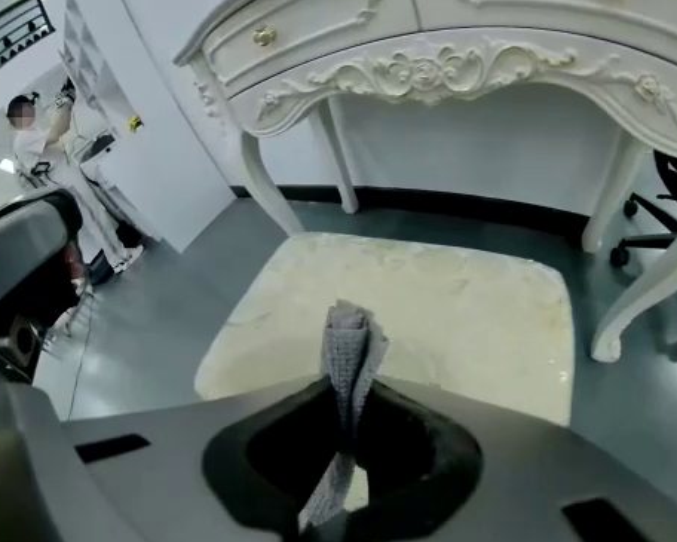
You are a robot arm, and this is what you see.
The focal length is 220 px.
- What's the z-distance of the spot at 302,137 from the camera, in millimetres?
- 871 millimetres
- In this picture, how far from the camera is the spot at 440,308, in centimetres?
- 17.2 centimetres
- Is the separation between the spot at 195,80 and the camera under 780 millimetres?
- yes
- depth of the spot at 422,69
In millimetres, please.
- 193 millimetres
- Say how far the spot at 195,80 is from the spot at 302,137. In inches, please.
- 22.3 inches
